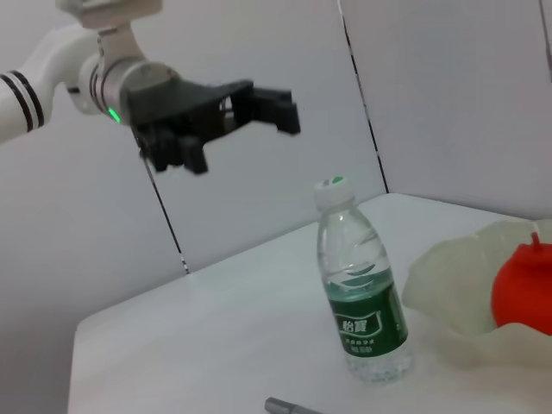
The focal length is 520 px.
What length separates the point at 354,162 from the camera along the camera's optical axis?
0.966 meters

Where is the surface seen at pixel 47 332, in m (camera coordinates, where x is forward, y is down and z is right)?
(0.843, 0.198, -0.375)

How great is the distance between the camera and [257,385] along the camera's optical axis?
505 millimetres

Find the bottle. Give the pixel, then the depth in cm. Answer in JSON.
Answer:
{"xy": [359, 291], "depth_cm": 42.6}

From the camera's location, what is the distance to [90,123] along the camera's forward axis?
2.679 feet

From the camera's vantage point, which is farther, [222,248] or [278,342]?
[222,248]

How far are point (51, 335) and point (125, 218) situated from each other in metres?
0.220

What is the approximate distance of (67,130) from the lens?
807 mm

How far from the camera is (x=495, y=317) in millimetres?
459

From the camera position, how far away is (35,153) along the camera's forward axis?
2.619 ft

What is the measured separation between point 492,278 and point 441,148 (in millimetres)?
327

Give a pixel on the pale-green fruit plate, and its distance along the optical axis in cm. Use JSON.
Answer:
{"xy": [453, 279], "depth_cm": 52.2}

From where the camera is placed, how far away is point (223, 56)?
0.861 metres

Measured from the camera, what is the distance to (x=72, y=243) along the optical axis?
2.739 ft

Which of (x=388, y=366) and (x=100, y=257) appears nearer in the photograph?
(x=388, y=366)

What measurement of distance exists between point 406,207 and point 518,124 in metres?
0.258

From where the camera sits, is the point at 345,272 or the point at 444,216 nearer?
the point at 345,272

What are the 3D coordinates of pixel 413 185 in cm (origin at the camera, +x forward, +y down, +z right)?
(91.3, -4.1, 23.0)

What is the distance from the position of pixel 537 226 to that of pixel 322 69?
498 mm

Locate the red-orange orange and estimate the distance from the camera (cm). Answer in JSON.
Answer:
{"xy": [524, 287], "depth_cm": 43.4}
